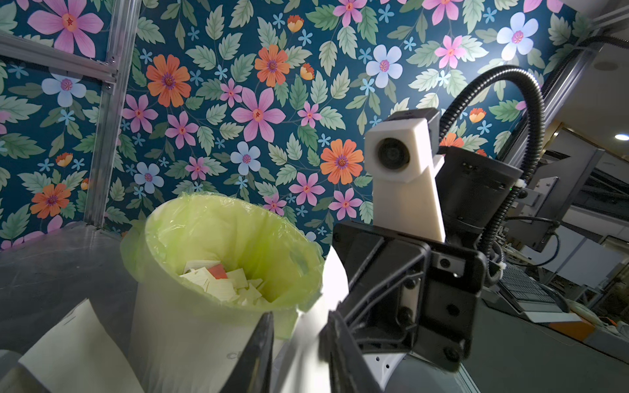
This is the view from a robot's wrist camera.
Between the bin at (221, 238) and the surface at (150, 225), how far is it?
roughly 18.3 cm
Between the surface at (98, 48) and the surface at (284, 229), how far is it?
roughly 60.2 cm
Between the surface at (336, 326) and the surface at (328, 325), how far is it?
roughly 1.3 cm
